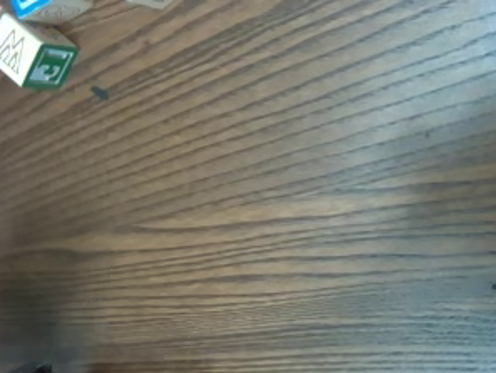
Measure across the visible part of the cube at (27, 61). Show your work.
Real size ~ 3.3 cm
Endpoints: (19, 83), (41, 27)
Size in the image = sqrt((41 - 19)**2 + (83 - 27)**2) = 60 px
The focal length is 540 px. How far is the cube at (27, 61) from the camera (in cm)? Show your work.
Depth = focal length * real size / size in the image = 540 * 3.3 / 60 = 29.7 cm
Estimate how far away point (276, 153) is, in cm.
29.2
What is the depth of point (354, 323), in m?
0.293
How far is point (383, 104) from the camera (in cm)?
27.0
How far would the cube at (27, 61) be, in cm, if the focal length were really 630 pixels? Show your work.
Depth = focal length * real size / size in the image = 630 * 3.3 / 60 = 34.6 cm
